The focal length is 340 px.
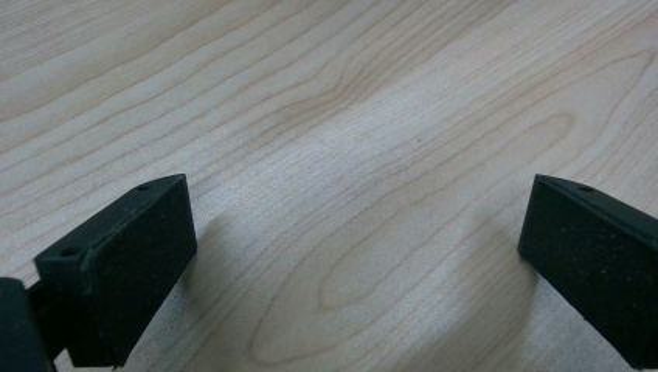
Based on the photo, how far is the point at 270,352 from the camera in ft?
0.279

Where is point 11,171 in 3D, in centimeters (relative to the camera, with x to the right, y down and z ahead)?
(-10.0, -0.5, 10.5)

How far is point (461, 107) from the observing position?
0.115 m

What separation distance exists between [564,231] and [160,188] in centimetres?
8.9

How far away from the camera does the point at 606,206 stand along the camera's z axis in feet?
0.219

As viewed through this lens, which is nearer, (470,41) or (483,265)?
(483,265)

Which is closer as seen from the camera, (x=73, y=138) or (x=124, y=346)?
(x=124, y=346)

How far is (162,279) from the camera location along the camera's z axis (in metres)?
0.071

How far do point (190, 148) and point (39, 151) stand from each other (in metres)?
0.049

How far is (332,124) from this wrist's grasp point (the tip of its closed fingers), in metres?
0.024

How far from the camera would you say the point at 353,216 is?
0.099 metres

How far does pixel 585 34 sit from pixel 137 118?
0.553 feet

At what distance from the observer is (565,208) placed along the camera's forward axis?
0.072 m

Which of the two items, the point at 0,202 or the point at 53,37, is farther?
the point at 53,37

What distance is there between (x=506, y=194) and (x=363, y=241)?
0.152 ft

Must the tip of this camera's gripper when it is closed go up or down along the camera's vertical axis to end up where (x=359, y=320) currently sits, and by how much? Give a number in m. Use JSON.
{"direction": "down", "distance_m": 0.033}

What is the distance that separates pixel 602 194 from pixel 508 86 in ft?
0.197

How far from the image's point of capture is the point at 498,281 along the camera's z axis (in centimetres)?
9.2

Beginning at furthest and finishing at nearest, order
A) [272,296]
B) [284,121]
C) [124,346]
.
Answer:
[284,121] → [272,296] → [124,346]

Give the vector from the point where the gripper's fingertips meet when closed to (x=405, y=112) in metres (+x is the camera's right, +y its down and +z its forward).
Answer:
(0.016, -0.027, 0.003)

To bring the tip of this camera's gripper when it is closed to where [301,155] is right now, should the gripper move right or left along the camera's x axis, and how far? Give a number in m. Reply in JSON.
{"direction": "left", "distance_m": 0.019}

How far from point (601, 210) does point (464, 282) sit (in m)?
0.038

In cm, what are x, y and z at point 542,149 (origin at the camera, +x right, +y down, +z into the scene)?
(6.9, -1.2, 10.8)

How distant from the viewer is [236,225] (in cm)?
9.8

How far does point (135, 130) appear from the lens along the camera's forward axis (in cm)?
11.2

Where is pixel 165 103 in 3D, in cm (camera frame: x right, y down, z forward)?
(-5.7, -2.9, 11.6)

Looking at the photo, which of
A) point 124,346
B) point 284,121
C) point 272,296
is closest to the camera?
point 124,346
